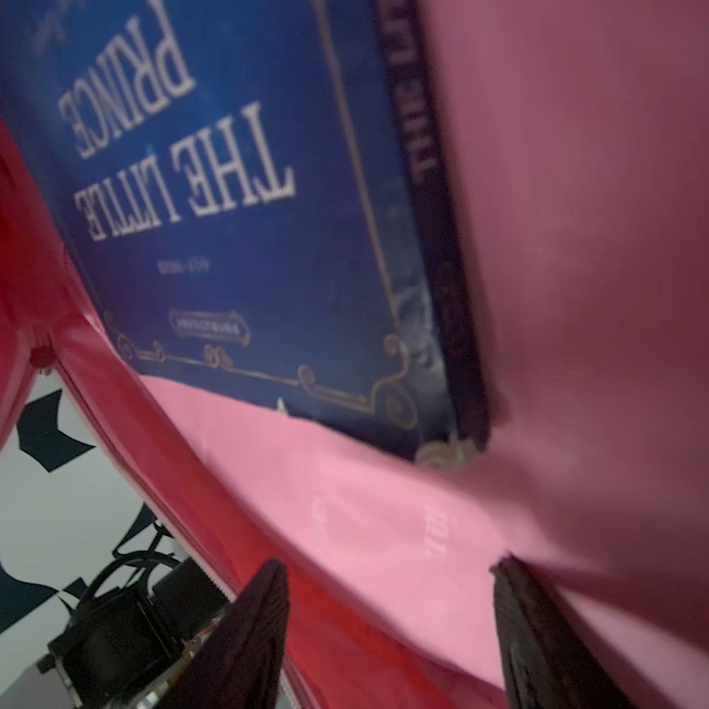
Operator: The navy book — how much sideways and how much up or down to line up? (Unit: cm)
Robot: left: 3.3 cm and up: 8.9 cm
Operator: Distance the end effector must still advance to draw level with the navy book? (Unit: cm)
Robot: about 0.8 cm
